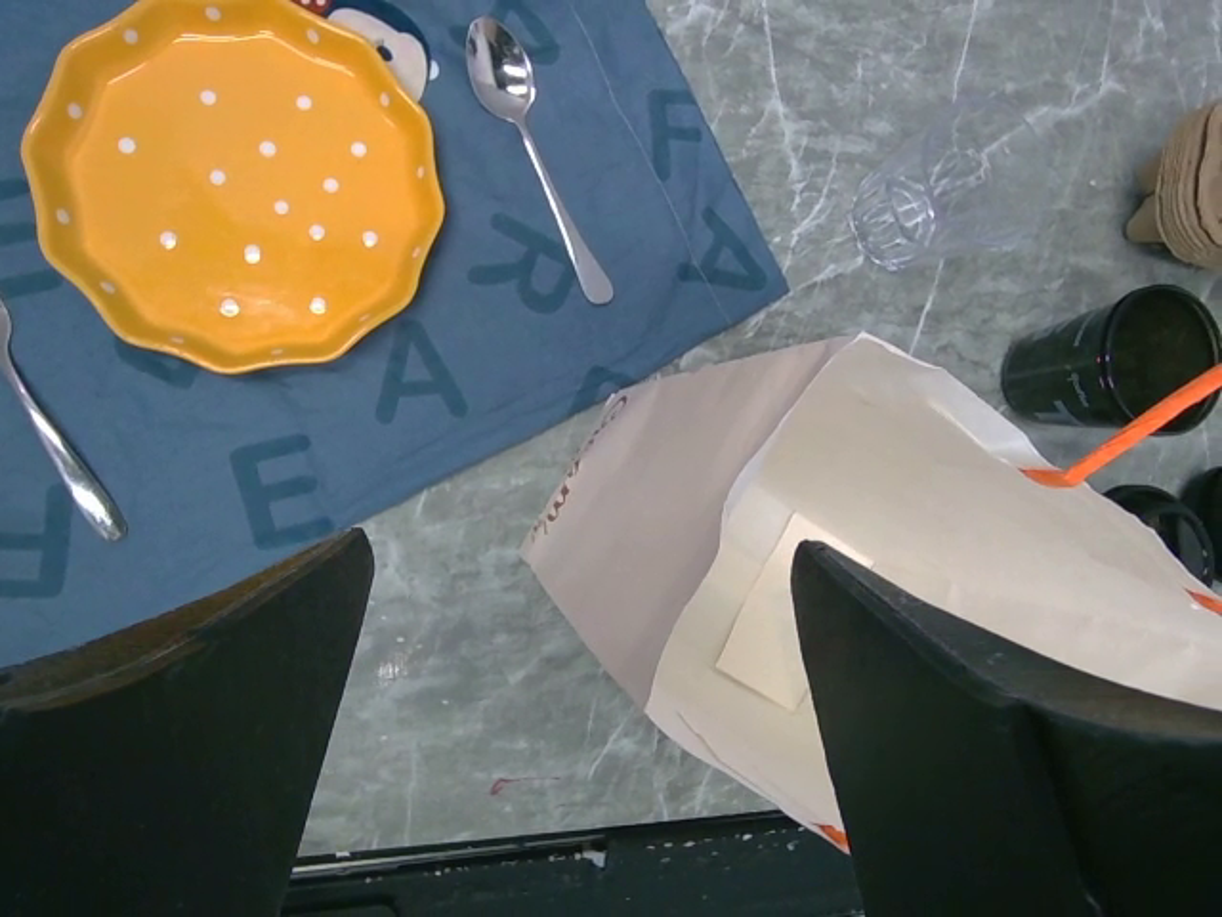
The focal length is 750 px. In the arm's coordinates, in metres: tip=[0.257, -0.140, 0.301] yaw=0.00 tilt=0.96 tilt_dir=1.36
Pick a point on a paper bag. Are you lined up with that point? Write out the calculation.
Paper bag: at (846, 444)
Spot straight below the gripper: (456, 515)
Offset right in the picture ≈ 0.075 m
Offset up in the picture ≈ 0.025 m
Picture right, in the arm's axes = (cos(yaw), sin(yaw)) = (cos(0.00), sin(0.00)) = (1.000, 0.000)
Picture up, in the arm's axes = (-sin(yaw), cos(yaw)) = (0.000, 1.000)
Move = offset right * picture right + offset up * picture up = 0.075 * (1.000, 0.000) + 0.025 * (0.000, 1.000) = (0.075, 0.025) m
Goal = tip + move = (0.257, -0.140) + (0.075, 0.025) = (0.332, -0.115) m
Length of the move = sqrt(0.075^2 + 0.025^2) = 0.079 m
Lined up (within 0.02 m)? 0.079 >= 0.02, so no
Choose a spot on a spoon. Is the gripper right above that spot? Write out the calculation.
Spoon: at (499, 65)
Spot straight below the gripper: (456, 515)
Offset right in the picture ≈ 0.015 m
Offset up in the picture ≈ 0.252 m
Picture right, in the arm's axes = (cos(yaw), sin(yaw)) = (cos(0.00), sin(0.00)) = (1.000, 0.000)
Picture up, in the arm's axes = (-sin(yaw), cos(yaw)) = (0.000, 1.000)
Move = offset right * picture right + offset up * picture up = 0.015 * (1.000, 0.000) + 0.252 * (0.000, 1.000) = (0.015, 0.252) m
Goal = tip + move = (0.257, -0.140) + (0.015, 0.252) = (0.272, 0.112) m
Length of the move = sqrt(0.015^2 + 0.252^2) = 0.252 m
Lined up (within 0.02 m)? 0.252 >= 0.02, so no
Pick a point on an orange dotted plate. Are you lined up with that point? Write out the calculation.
Orange dotted plate: at (231, 167)
Spot straight below the gripper: (456, 515)
Offset right in the picture ≈ -0.122 m
Offset up in the picture ≈ 0.182 m
Picture right, in the arm's axes = (cos(yaw), sin(yaw)) = (cos(0.00), sin(0.00)) = (1.000, 0.000)
Picture up, in the arm's axes = (-sin(yaw), cos(yaw)) = (0.000, 1.000)
Move = offset right * picture right + offset up * picture up = -0.122 * (1.000, 0.000) + 0.182 * (0.000, 1.000) = (-0.122, 0.182) m
Goal = tip + move = (0.257, -0.140) + (-0.122, 0.182) = (0.135, 0.042) m
Length of the move = sqrt((-0.122)^2 + 0.182^2) = 0.219 m
Lined up (within 0.02 m)? 0.219 >= 0.02, so no
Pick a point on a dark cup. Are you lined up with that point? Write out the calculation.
Dark cup: at (1096, 371)
Spot straight below the gripper: (456, 515)
Offset right in the picture ≈ 0.357 m
Offset up in the picture ≈ 0.088 m
Picture right, in the arm's axes = (cos(yaw), sin(yaw)) = (cos(0.00), sin(0.00)) = (1.000, 0.000)
Picture up, in the arm's axes = (-sin(yaw), cos(yaw)) = (0.000, 1.000)
Move = offset right * picture right + offset up * picture up = 0.357 * (1.000, 0.000) + 0.088 * (0.000, 1.000) = (0.357, 0.088) m
Goal = tip + move = (0.257, -0.140) + (0.357, 0.088) = (0.614, -0.052) m
Length of the move = sqrt(0.357^2 + 0.088^2) = 0.368 m
Lined up (within 0.02 m)? 0.368 >= 0.02, so no
